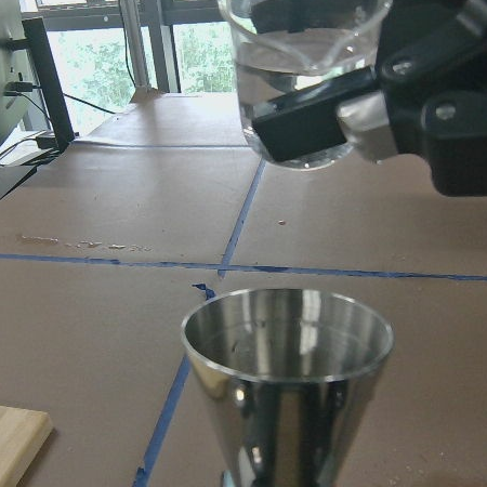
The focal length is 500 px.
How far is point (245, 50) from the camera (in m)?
0.15
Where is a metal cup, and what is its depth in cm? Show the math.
Position in the image: (311, 397)
Endpoints: (202, 387), (372, 387)
Apparent size = 372 − 202 = 170 px
Actual size ≈ 6.2 cm
Distance = focal length × actual size / apparent size = 500 × 6.2 / 170 = 18.2 cm
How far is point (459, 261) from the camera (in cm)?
56.4
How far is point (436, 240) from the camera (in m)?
0.61
